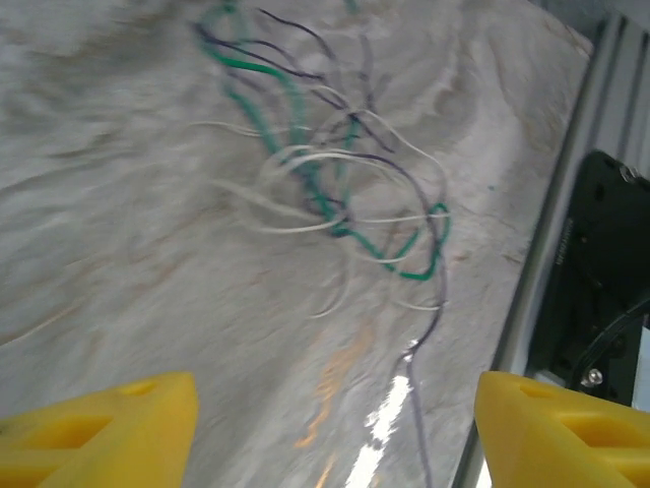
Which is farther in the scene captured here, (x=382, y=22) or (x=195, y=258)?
(x=382, y=22)

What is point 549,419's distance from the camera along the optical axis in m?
0.068

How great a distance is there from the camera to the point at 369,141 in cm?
28.0

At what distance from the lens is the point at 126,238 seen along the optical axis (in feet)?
0.707

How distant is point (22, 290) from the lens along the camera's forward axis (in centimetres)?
19.4

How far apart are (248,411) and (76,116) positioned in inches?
7.69

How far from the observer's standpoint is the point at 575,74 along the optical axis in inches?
14.60

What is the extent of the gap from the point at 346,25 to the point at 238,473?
1.037ft

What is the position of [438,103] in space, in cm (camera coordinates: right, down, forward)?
(8.5, -11.1, 31.1)

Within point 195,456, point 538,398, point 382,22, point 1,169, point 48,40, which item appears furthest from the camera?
point 382,22

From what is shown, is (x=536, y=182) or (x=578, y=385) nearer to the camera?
(x=578, y=385)

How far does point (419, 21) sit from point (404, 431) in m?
0.321

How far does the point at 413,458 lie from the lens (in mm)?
213

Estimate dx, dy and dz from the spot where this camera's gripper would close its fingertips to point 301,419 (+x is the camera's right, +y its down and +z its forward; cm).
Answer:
(-1.6, 5.5, 11.3)

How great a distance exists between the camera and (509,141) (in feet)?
1.038

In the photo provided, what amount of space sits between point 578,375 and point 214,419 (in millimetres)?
219

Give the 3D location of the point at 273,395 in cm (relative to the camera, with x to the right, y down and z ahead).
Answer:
(-2.9, 7.8, 20.6)

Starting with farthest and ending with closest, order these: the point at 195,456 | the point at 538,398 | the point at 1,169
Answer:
the point at 1,169 → the point at 195,456 → the point at 538,398

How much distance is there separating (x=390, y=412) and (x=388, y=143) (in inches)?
6.96

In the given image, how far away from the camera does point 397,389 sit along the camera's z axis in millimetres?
223

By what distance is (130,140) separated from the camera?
9.28 inches

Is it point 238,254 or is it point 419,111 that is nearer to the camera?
point 238,254

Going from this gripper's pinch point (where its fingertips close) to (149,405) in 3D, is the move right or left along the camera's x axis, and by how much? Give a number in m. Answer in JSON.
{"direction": "left", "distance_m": 0.035}

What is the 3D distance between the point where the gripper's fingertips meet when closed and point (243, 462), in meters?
0.129

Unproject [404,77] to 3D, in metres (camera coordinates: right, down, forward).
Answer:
(0.059, -0.131, 0.312)

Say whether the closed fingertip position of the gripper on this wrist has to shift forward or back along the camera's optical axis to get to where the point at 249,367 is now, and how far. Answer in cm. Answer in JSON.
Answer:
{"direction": "forward", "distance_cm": 11.5}

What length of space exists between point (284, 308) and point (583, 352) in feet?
0.635
